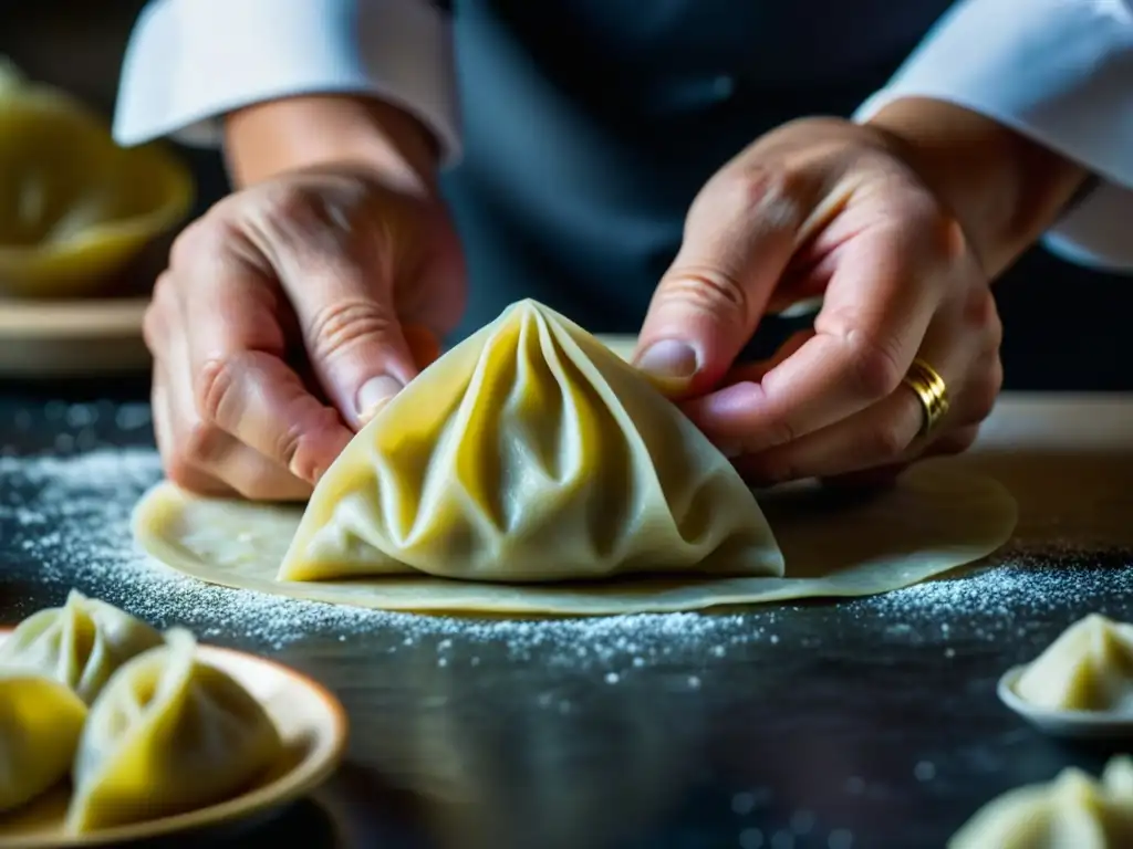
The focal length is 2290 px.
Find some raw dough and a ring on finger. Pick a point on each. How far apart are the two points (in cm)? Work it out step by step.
Raw dough: at (793, 514), depth ≈ 59.2 cm
Ring on finger: at (928, 394), depth ≈ 57.7 cm
Offset across the image ≈ 4.5 cm
Depth offset = 59.2 − 57.7 = 1.5 cm
Total distance = √(offset across the image² + depth offset²) = √(4.5² + 1.5²) = 4.7 cm
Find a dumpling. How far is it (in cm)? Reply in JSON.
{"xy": [530, 473], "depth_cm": 52.8}
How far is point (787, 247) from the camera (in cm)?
56.7
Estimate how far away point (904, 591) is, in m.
0.521
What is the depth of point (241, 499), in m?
0.614
